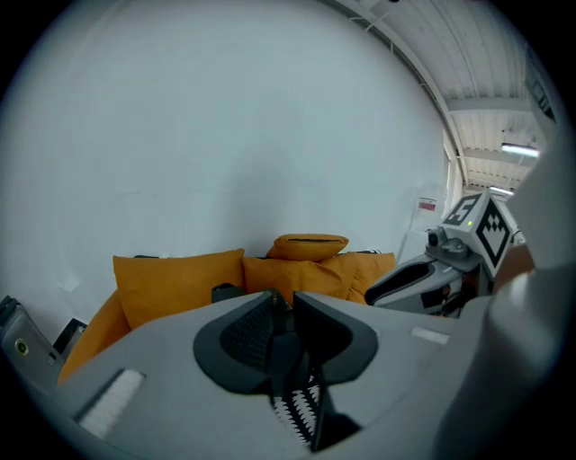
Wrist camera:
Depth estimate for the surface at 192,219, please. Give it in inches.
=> 20.3
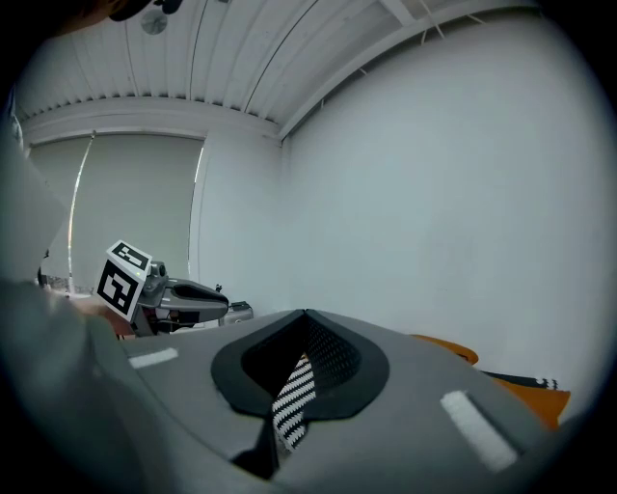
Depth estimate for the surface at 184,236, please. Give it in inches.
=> 57.1
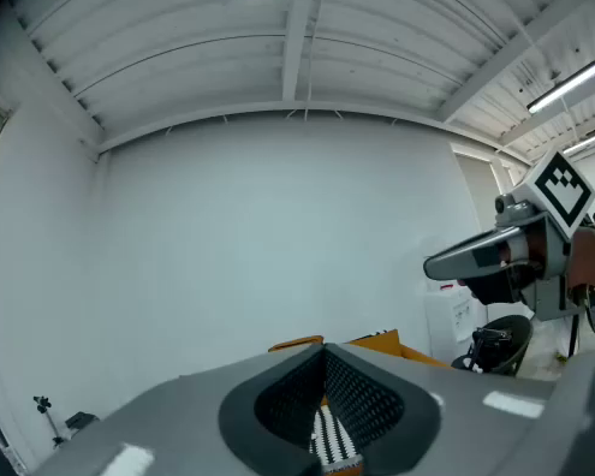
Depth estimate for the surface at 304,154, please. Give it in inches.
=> 64.7
